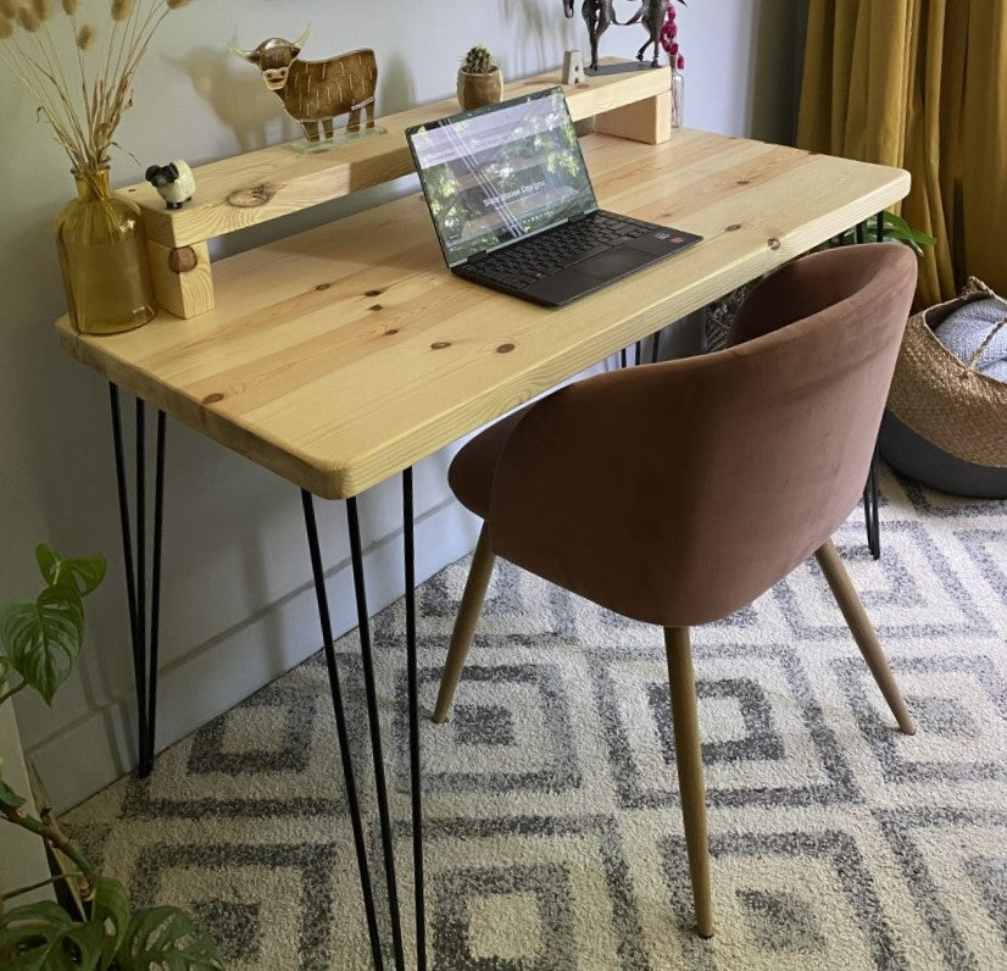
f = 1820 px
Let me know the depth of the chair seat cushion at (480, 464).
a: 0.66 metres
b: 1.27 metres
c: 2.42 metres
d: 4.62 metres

c

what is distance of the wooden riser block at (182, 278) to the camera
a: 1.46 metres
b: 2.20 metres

b

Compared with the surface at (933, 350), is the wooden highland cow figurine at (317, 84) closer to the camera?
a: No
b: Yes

b

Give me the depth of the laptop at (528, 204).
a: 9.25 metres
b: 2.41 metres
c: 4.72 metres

b

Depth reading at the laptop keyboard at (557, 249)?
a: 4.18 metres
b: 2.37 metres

b

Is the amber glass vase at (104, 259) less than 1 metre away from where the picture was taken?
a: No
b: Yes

a

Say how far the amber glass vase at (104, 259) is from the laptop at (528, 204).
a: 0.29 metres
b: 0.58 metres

b

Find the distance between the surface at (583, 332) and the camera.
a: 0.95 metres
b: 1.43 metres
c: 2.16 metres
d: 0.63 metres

c

